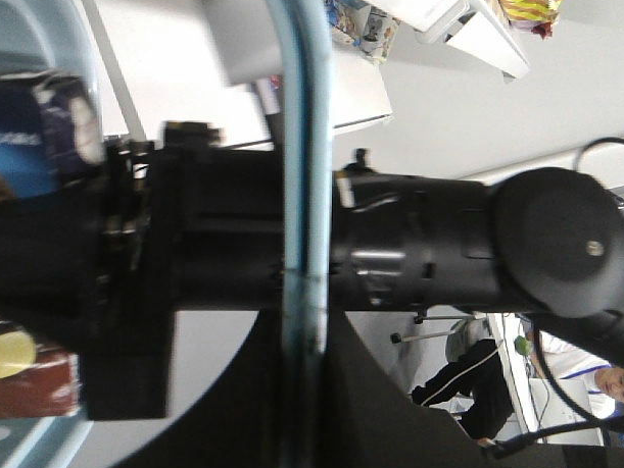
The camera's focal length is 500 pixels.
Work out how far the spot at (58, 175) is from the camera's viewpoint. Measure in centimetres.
15.7 cm
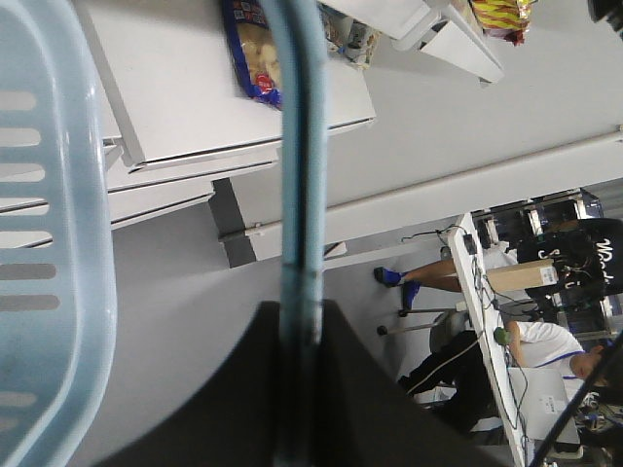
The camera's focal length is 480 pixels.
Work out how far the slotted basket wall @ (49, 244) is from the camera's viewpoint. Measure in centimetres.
24.3 cm
